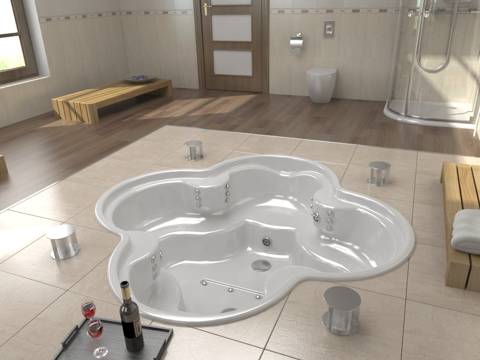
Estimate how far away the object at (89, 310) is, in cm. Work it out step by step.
Endpoints: (89, 299), (89, 319)
Physical size ~ 8.2 cm
Apparent size = 319 - 299 = 20 px
Focal length ~ 420 px
Depth = focal length * physical size / apparent size = 420 * 8.2 / 20 = 172.2 cm
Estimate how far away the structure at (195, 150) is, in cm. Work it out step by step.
Endpoints: (193, 140), (193, 160)
Physical size ~ 17.5 cm
Apparent size = 160 - 140 = 20 px
Depth = focal length * physical size / apparent size = 420 * 17.5 / 20 = 367.5 cm
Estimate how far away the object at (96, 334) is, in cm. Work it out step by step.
Endpoints: (93, 318), (101, 357)
Physical size ~ 15.2 cm
Apparent size = sqrt((101 - 93)**2 + (357 - 318)**2) = 40 px
Depth = focal length * physical size / apparent size = 420 * 15.2 / 40 = 159.6 cm
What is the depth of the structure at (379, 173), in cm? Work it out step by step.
Endpoints: (379, 161), (379, 185)
Physical size ~ 17.7 cm
Apparent size = 185 - 161 = 24 px
Depth = focal length * physical size / apparent size = 420 * 17.7 / 24 = 309.8 cm
